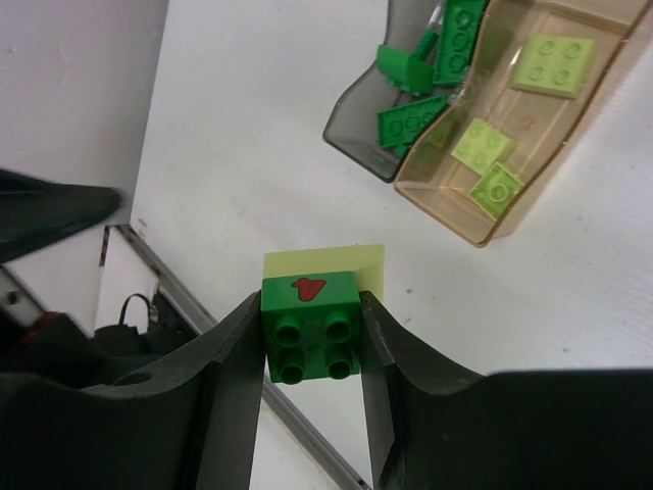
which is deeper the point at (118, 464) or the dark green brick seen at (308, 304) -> the dark green brick seen at (308, 304)
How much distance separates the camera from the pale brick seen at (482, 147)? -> about 29.1 centimetres
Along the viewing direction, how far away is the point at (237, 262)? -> about 52.5 centimetres
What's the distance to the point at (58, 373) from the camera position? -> about 19.3 centimetres
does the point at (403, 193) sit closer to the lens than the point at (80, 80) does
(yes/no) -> yes
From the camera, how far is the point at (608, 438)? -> about 3.0 centimetres
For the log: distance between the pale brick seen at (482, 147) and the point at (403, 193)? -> about 6.7 centimetres
